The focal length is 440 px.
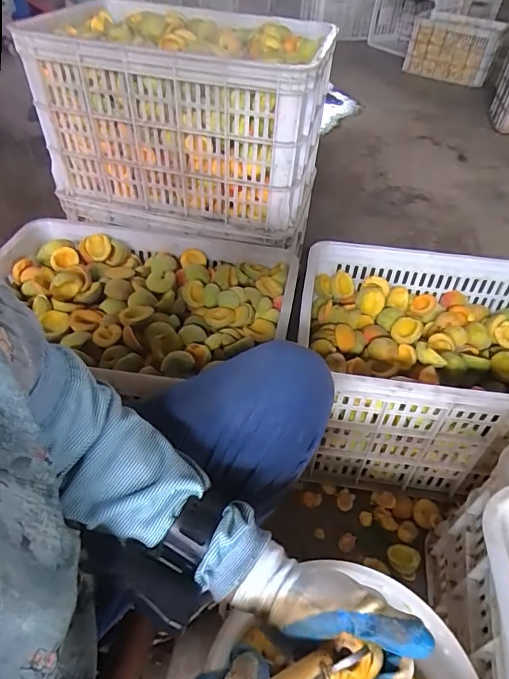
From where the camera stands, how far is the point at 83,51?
0.675m

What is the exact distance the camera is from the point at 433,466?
2.388ft

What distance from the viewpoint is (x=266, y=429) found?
1.413 feet

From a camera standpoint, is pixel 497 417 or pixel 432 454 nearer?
pixel 497 417

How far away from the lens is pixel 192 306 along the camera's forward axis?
0.745 metres

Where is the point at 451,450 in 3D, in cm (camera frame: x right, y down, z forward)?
(31.8, 17.9, 70.3)

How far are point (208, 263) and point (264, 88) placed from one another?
0.309 m

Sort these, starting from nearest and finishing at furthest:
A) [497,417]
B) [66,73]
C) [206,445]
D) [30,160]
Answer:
[206,445], [497,417], [66,73], [30,160]

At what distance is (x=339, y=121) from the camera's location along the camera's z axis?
204.4 centimetres

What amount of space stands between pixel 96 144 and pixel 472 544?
875 millimetres

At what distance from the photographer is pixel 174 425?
437 millimetres

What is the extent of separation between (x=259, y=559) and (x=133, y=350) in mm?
397

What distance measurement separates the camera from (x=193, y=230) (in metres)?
0.858

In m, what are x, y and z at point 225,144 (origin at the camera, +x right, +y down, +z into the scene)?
(-0.050, -0.334, 0.750)

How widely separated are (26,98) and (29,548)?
2.046 metres

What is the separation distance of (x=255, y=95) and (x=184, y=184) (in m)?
0.219

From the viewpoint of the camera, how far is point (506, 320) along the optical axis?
82.4 centimetres

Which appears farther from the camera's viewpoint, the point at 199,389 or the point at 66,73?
the point at 66,73

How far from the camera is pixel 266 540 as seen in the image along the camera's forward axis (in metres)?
0.358

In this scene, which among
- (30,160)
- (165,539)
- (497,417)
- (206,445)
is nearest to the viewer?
(165,539)

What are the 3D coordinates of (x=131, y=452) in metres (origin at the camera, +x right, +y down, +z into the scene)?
(-0.101, 0.094, 0.360)

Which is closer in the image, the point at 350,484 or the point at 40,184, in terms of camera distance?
the point at 350,484

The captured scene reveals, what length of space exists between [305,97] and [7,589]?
703 millimetres
